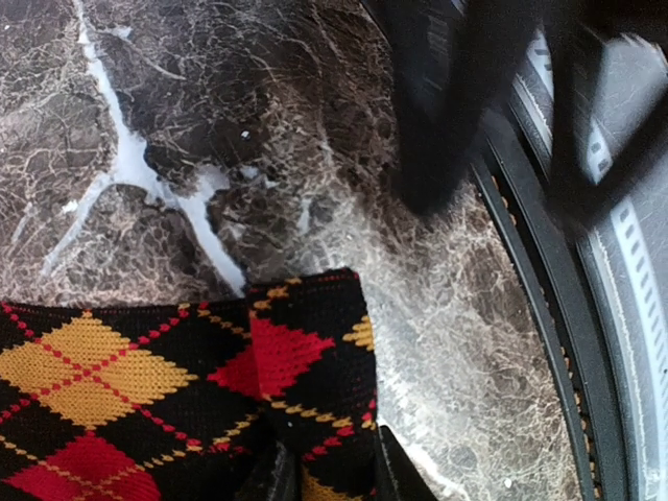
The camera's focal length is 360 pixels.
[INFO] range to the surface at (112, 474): 7.2 centimetres.
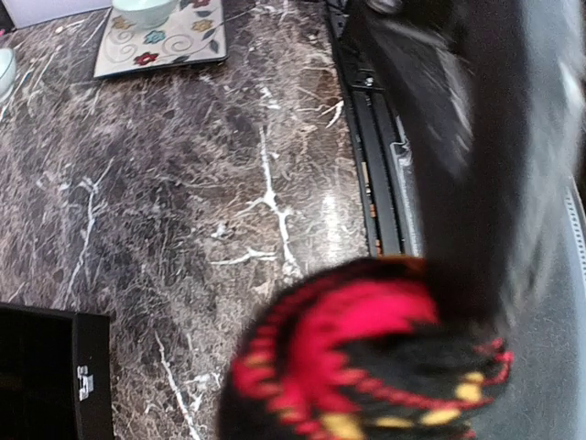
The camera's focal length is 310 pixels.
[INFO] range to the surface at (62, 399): 21.9 centimetres.
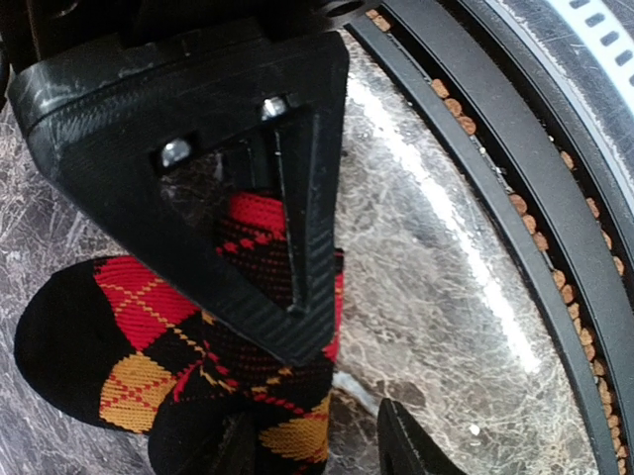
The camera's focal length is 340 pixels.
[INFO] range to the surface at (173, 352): 11.2 centimetres.
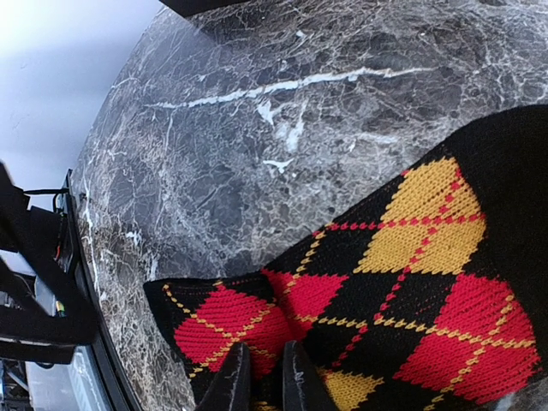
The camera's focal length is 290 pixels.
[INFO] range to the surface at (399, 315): 7.6 centimetres.
